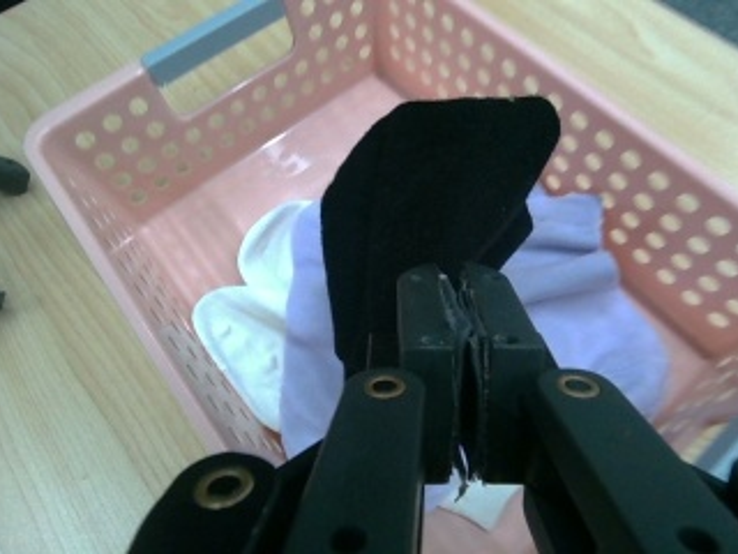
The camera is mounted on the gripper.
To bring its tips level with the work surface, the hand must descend 5.8 inches.
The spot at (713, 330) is 0.7 inches above the work surface.
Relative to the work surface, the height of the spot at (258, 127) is 0.7 inches.
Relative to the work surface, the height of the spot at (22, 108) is 0.0 inches.
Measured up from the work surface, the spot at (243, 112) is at 1.3 inches.
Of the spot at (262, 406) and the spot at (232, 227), the spot at (262, 406) is higher.
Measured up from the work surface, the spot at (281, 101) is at 1.0 inches.
